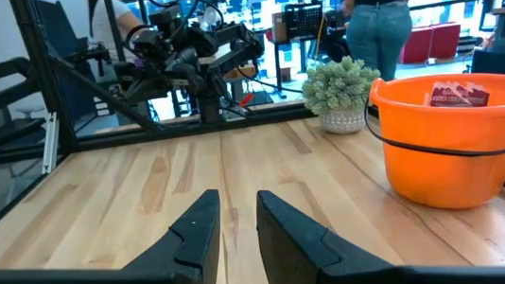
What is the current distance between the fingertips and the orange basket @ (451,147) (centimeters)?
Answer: About 30.2 cm.
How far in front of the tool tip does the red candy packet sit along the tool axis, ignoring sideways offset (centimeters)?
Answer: About 31.1 cm.
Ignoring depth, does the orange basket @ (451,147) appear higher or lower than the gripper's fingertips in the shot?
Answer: Higher.
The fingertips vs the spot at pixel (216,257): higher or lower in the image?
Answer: Higher.
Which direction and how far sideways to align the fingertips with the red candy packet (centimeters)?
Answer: Right 30.5 cm.
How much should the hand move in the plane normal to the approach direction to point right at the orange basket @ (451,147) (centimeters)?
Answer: Right 22.6 cm and down 4.4 cm.
